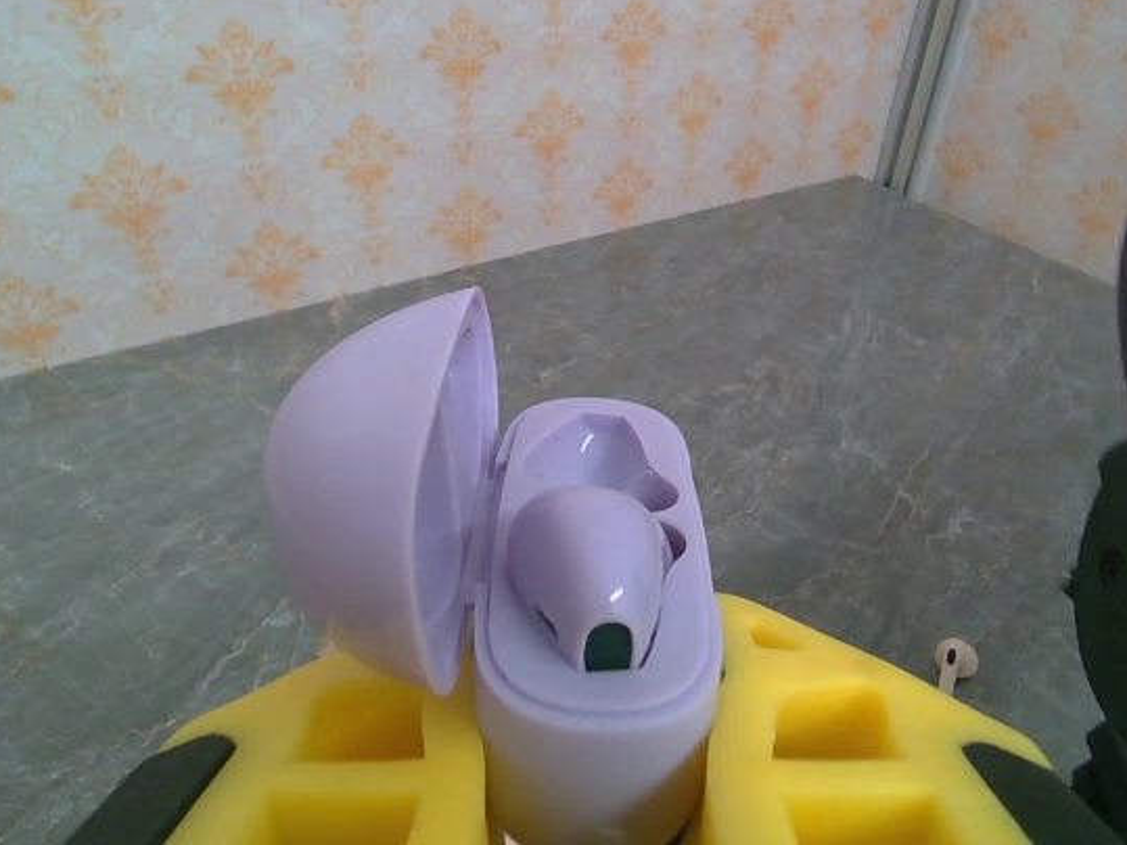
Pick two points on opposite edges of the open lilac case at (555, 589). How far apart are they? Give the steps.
Physical span ≈ 4.5 cm
Edge pixels: (333, 349), (704, 750)
Span in pixels = sqrt((704 - 333)^2 + (750 - 349)^2) = 546 px
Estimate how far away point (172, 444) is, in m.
0.44
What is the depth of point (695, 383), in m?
0.51
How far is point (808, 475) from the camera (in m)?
0.45
